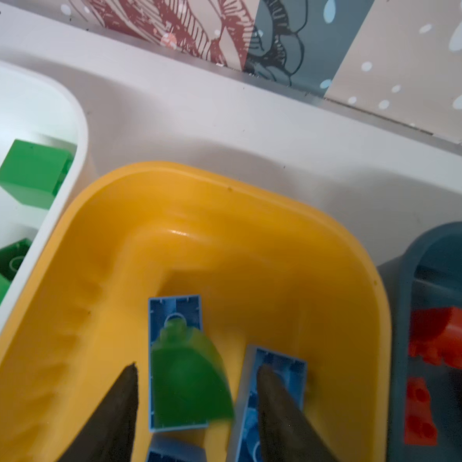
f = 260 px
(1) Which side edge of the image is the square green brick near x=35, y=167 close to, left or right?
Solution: left
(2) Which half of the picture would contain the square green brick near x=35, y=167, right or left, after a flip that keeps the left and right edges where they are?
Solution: left
